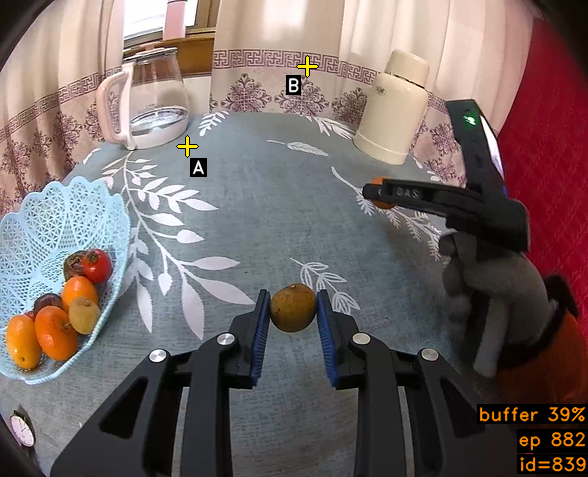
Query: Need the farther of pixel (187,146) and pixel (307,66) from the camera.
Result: pixel (307,66)
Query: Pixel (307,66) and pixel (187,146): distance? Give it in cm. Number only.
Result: 38
